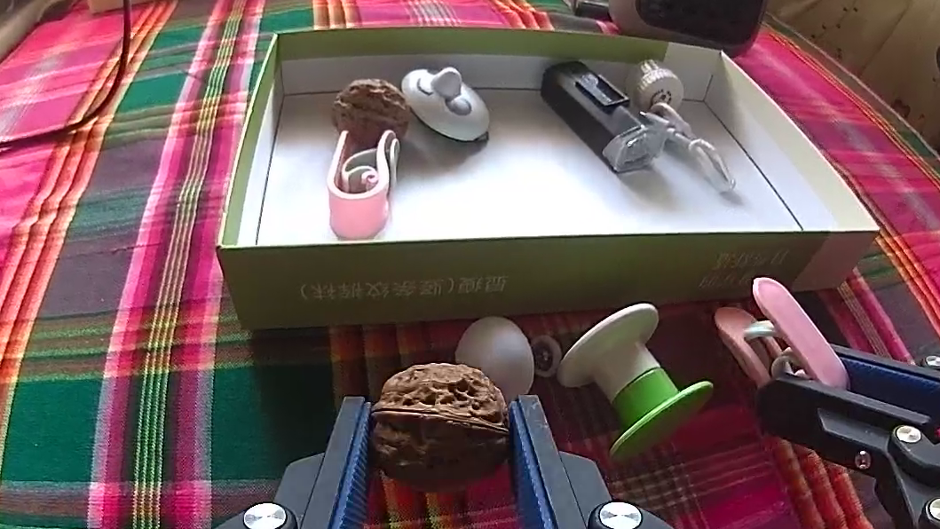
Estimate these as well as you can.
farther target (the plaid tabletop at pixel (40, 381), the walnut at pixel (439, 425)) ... plaid tabletop
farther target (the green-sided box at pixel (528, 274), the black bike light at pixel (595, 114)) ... black bike light
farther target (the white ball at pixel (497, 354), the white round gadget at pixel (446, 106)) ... white round gadget
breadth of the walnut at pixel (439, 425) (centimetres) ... 2.8
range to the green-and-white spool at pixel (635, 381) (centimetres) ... 13.5
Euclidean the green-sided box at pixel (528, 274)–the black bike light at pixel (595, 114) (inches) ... 4.3
